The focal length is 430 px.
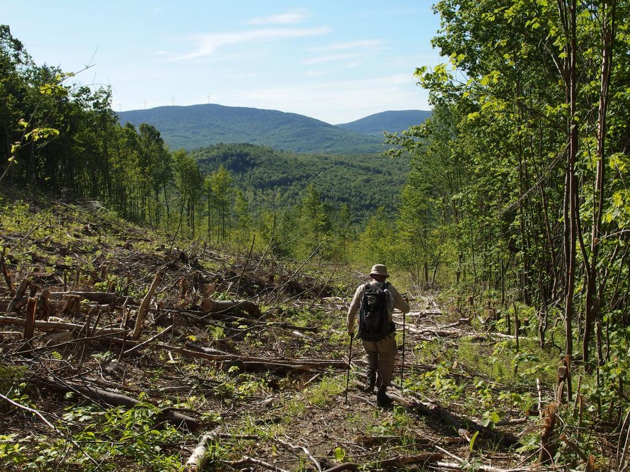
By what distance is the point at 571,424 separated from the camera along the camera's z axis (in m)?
4.79

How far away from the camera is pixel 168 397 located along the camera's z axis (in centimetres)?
560

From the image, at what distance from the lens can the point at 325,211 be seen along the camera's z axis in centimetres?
5644

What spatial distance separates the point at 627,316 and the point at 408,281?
21398 millimetres

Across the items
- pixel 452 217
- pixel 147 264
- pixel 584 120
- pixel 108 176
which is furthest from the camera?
pixel 108 176

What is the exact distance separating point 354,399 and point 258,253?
11.8 m

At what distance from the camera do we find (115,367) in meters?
6.17

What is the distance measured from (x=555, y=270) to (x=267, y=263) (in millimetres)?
9155

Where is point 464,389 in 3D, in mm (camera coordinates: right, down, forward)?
(2376, 2445, 6891)

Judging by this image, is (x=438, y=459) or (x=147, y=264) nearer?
(x=438, y=459)

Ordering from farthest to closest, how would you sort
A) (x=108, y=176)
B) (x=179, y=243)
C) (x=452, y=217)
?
(x=108, y=176) > (x=452, y=217) > (x=179, y=243)

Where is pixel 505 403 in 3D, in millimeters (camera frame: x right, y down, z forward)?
(2747, 2419, 6242)

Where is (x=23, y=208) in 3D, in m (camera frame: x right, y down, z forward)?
(-12.40, -1.17, 18.42)

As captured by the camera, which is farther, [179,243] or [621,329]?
[179,243]

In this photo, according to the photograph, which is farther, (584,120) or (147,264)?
(147,264)

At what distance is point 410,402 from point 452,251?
13631 millimetres

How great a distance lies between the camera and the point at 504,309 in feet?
35.2

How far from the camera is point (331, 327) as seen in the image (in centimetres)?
1057

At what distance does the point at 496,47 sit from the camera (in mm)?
10297

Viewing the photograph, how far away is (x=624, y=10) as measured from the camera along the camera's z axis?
20.0 feet

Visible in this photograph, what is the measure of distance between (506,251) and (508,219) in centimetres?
104

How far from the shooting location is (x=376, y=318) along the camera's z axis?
5977 millimetres

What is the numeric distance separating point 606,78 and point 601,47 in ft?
2.99
